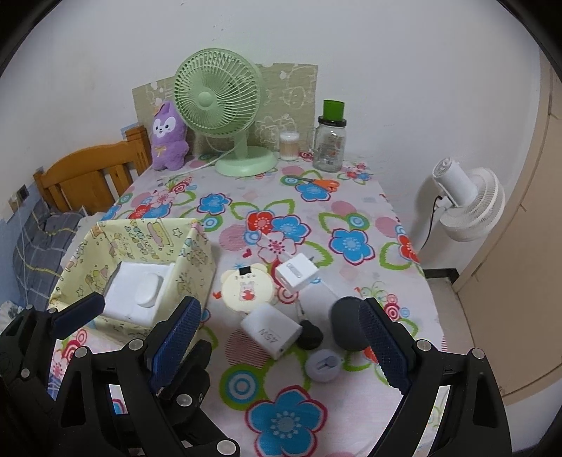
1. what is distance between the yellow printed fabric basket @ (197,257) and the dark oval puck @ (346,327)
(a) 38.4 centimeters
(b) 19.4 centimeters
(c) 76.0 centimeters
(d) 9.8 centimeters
b
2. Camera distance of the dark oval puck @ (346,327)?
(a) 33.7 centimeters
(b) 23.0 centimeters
b
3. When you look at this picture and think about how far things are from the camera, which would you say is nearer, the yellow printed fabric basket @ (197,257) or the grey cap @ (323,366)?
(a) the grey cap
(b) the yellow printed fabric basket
a
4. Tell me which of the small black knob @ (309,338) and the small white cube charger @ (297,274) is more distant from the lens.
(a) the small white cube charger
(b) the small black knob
a
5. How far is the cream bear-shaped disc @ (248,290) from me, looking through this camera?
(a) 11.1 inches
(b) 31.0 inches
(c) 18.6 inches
a
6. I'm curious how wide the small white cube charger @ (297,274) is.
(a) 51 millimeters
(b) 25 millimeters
a
